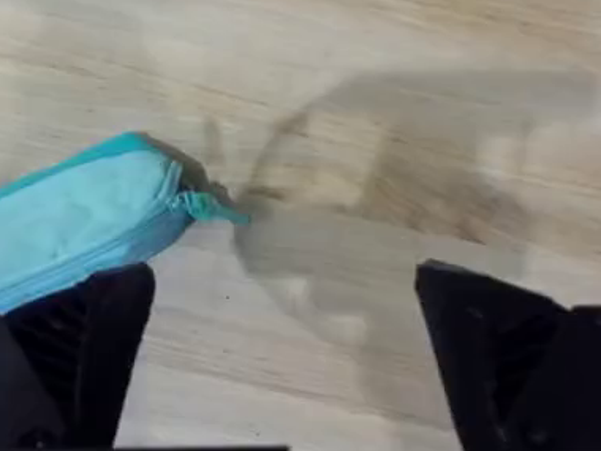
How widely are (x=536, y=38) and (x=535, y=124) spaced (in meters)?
0.055

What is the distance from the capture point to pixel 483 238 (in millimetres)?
399

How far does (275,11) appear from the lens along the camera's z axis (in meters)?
0.386

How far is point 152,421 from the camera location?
1.390ft

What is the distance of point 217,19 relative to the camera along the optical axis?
0.388 m

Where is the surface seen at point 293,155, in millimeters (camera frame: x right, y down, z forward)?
(-5, -48, 397)

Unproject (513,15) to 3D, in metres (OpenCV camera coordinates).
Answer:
(0.137, -0.136, 0.381)

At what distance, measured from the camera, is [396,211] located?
399 millimetres

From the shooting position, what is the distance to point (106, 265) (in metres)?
0.333

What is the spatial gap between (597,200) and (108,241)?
31.6 cm

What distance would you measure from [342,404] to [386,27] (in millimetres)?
263

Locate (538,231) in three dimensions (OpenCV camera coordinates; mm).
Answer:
(160, 4, 397)

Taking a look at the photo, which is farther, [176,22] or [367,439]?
[367,439]

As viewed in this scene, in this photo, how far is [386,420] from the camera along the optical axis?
0.417 metres

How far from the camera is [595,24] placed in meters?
0.380

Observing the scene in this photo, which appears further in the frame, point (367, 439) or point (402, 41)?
point (367, 439)

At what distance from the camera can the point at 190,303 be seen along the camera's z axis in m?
0.412

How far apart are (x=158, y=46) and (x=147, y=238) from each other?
139 millimetres

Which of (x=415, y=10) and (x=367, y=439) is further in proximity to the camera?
(x=367, y=439)

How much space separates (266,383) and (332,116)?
0.196 meters

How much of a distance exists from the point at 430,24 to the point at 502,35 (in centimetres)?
4.6
